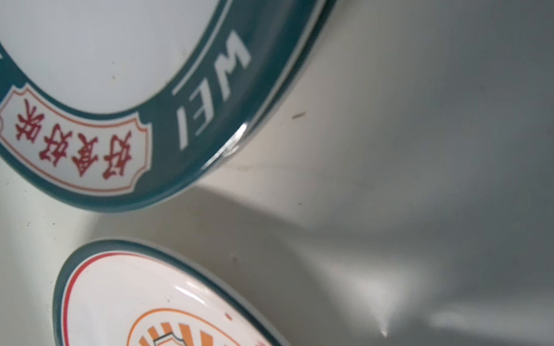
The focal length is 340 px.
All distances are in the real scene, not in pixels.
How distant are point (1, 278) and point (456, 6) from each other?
0.723 feet

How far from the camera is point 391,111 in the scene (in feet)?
0.264

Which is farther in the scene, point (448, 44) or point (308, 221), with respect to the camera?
point (308, 221)

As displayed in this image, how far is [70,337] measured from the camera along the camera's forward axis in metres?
0.170

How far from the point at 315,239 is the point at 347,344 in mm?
34

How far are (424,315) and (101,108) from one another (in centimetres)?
10.9

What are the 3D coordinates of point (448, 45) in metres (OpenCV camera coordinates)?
(0.035, -0.024, 0.073)

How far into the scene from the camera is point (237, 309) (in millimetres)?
106

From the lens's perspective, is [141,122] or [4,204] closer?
[141,122]

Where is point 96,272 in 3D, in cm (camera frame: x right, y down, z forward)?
(-7.9, 4.1, 14.5)

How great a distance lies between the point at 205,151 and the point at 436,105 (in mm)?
51

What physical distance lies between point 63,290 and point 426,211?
0.167 metres

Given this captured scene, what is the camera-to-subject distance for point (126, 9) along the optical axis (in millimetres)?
93

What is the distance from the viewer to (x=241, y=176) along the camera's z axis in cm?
10.7

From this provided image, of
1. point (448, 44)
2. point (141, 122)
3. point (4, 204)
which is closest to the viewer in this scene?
point (448, 44)

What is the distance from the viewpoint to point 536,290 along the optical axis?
0.074 meters

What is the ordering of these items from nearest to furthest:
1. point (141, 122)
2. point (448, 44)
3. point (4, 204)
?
point (448, 44) < point (141, 122) < point (4, 204)

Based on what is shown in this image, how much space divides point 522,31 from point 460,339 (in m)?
0.067

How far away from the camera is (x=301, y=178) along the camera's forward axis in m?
0.097

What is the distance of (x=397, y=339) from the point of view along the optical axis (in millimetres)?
93

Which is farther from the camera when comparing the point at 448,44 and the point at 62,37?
the point at 62,37

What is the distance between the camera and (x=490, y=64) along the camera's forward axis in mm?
70

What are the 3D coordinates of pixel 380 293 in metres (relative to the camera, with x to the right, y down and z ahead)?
(0.029, 0.032, 0.093)
